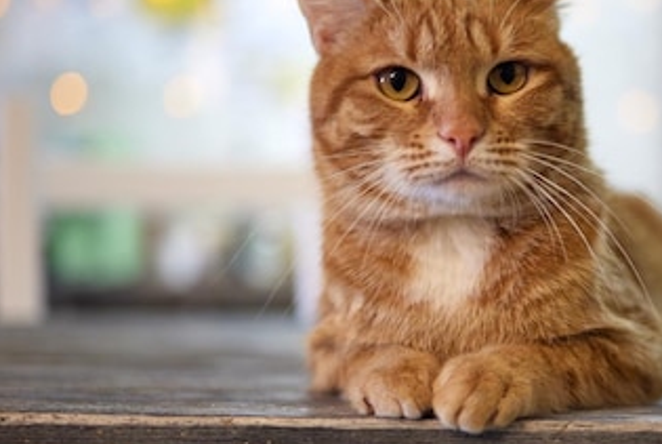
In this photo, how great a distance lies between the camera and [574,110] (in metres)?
1.10

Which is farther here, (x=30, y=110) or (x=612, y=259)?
(x=30, y=110)

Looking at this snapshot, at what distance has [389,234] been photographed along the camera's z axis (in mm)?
1085

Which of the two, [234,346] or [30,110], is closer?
[234,346]

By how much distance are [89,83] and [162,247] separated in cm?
69

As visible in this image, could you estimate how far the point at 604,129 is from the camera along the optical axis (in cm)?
400

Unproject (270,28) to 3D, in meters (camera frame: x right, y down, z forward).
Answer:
(-0.23, -0.75, 4.11)

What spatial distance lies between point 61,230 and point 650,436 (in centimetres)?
349

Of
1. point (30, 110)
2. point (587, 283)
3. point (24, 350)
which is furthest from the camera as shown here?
point (30, 110)

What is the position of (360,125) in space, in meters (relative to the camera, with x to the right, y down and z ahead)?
(0.03, -0.10, 1.08)

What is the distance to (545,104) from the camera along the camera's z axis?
105 centimetres

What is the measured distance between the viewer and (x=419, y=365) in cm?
97

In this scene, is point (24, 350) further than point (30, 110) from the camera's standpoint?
No

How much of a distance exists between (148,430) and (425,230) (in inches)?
13.3

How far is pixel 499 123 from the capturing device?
1.01m

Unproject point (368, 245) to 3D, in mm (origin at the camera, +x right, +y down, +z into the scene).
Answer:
(40, 24, 1096)

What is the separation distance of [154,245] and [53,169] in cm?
154

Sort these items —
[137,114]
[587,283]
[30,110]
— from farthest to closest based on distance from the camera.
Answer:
[137,114], [30,110], [587,283]

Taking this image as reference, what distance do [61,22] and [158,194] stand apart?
5.98 feet

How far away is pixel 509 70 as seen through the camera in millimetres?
1071

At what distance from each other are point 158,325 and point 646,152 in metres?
2.34

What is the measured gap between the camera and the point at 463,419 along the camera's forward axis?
852 mm

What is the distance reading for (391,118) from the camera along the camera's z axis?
1050 mm
